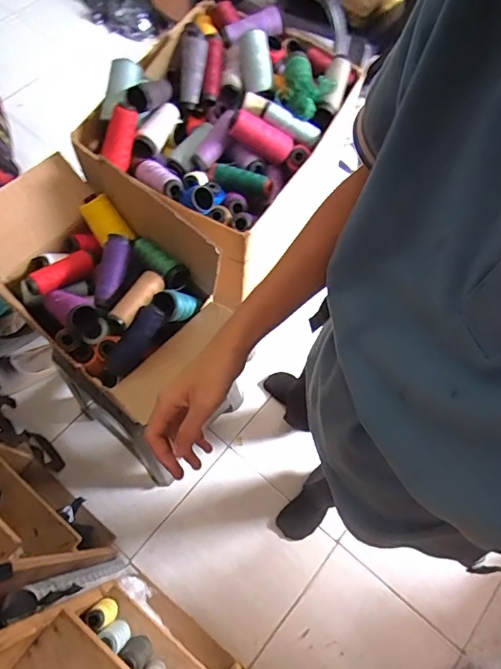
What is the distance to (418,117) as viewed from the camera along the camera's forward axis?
291 mm

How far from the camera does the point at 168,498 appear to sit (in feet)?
4.287

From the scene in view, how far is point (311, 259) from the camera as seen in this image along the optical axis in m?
0.462

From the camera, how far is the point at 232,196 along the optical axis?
0.796 meters

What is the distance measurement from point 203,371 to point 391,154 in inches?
9.92

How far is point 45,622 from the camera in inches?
24.45

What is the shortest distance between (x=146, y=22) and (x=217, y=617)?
2.287 meters

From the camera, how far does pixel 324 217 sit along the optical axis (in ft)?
1.566

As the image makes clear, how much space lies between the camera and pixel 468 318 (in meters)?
0.284

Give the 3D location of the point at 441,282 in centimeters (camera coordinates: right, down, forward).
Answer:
(12.7, -3.5, 30.8)

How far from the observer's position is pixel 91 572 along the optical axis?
38.04 inches

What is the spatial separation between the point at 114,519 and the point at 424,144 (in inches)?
49.59

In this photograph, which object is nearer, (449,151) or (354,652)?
(449,151)

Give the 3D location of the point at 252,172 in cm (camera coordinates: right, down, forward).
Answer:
(0.4, -28.4, 81.4)

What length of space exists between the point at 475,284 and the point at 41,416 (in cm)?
136.6

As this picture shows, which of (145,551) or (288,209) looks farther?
(145,551)

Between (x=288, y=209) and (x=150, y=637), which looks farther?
(x=150, y=637)

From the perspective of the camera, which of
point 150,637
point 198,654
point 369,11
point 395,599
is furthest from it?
point 369,11

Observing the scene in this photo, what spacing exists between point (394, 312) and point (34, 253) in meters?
0.645

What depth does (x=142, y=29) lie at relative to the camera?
2055 millimetres

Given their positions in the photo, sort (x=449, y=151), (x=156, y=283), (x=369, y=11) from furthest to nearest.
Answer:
(x=369, y=11)
(x=156, y=283)
(x=449, y=151)

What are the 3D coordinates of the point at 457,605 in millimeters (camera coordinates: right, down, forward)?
(544, 713, 1227)

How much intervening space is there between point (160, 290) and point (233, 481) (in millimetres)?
792
